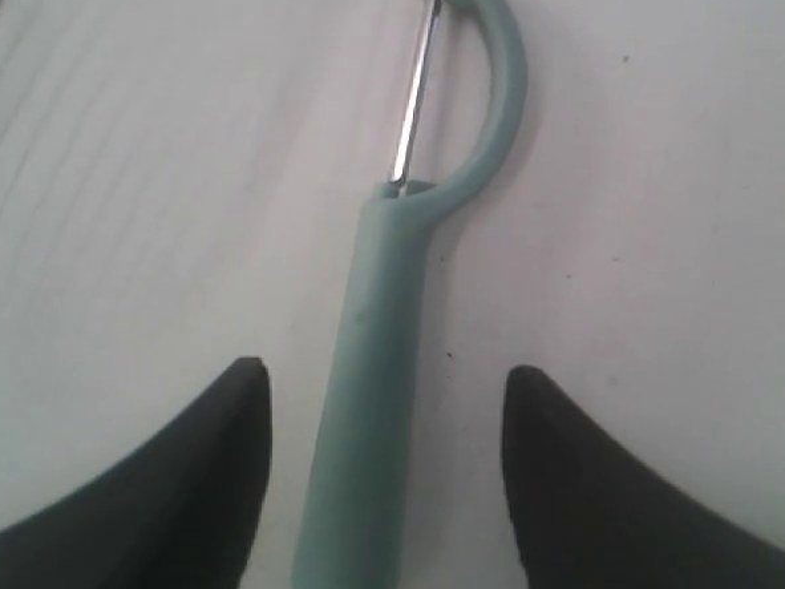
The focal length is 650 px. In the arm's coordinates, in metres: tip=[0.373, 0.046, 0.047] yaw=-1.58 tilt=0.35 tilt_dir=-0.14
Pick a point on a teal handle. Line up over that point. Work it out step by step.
Teal handle: at (380, 350)
Going straight down, the gripper lands at: (379, 384)
Gap right in the picture ≈ 0.000 m
Gap up in the picture ≈ 0.008 m
Picture right, in the arm's axes = (cos(yaw), sin(yaw)) = (cos(-1.58), sin(-1.58)) = (-0.009, -1.000)
Picture up, in the arm's axes = (-sin(yaw), cos(yaw)) = (1.000, -0.009)
Move = gap right × picture right + gap up × picture up = 0.000 × (-0.009, -1.000) + 0.008 × (1.000, -0.009) = (0.008, 0.000) m
Goal = tip + move = (0.373, 0.046) + (0.008, 0.000) = (0.381, 0.046) m
Length of the move = √(0.008² + 0.000²) = 0.008 m
Lined up already (within 0.02 m)? 0.008 < 0.02, so yes
